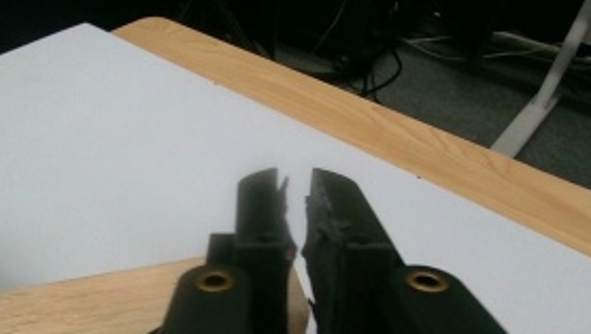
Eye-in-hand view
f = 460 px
| depth to the surface at 379,79 | 1.7m |
| range delta the surface at 407,11 minus the surface at 1,128 | 1.5m |
| proximity winner the surface at 462,64 vs the surface at 285,284 | The surface at 285,284 |
| estimated depth of the surface at 383,98 | 1.6m |
| the surface at 24,201 camera range | 0.3m |
| est. distance the surface at 379,79 to the surface at 1,128 | 1.5m |
